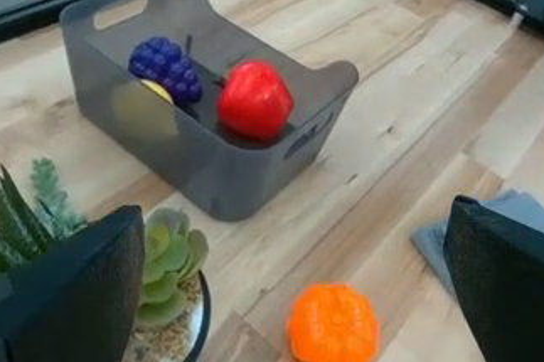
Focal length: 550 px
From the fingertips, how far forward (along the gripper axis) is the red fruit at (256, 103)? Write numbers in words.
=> Twelve inches
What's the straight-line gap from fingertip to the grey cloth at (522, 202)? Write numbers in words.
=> Fifteen inches
